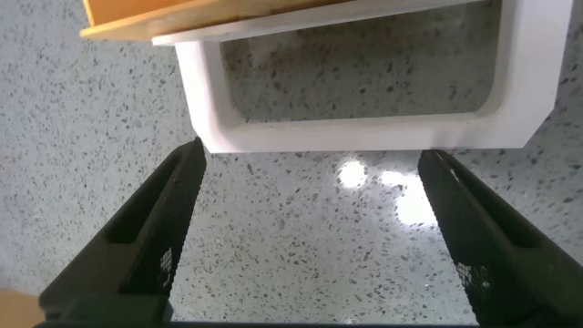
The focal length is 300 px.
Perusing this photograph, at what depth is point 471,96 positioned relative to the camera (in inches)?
5.47

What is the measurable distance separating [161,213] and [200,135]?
7.5cm

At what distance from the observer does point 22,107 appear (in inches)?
9.40

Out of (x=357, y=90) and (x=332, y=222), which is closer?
(x=357, y=90)

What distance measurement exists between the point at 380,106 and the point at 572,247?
0.119 meters

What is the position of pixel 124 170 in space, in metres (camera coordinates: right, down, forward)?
(-0.127, 0.003, 0.226)

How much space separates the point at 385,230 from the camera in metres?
0.175

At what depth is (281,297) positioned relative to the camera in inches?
8.56

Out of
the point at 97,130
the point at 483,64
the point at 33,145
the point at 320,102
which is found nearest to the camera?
the point at 483,64

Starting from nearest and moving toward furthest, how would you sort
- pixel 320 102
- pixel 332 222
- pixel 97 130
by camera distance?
pixel 320 102, pixel 332 222, pixel 97 130

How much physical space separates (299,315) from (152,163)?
15.5cm

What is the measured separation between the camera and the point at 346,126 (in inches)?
5.06

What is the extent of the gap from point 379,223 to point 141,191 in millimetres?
133

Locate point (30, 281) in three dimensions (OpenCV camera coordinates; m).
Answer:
(-0.288, 0.127, 0.326)

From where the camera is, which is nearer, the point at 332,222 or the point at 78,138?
the point at 332,222

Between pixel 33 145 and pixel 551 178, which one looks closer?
pixel 551 178

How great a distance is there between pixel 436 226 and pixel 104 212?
254 mm

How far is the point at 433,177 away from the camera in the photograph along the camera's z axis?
0.113m

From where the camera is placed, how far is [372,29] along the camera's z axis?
0.143m

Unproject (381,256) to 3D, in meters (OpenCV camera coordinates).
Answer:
(0.056, 0.055, 0.181)

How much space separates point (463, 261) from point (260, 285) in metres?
0.160

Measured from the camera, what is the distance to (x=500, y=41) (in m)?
0.106

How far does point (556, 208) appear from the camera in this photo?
0.470 feet
